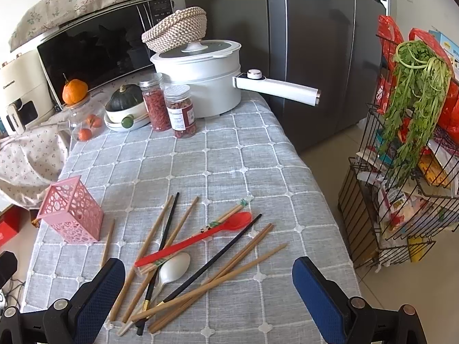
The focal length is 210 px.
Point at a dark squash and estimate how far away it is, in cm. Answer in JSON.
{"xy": [127, 96], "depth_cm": 48.5}
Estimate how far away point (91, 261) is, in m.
0.308
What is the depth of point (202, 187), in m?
0.381
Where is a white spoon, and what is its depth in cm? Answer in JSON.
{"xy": [176, 266], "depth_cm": 27.6}
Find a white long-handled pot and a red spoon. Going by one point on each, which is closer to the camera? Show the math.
White long-handled pot: pixel (208, 65), depth ≈ 39.5 cm
Red spoon: pixel (237, 221), depth ≈ 32.2 cm
Comparison: 32.2 < 39.5
Closer: red spoon
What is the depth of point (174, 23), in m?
0.344
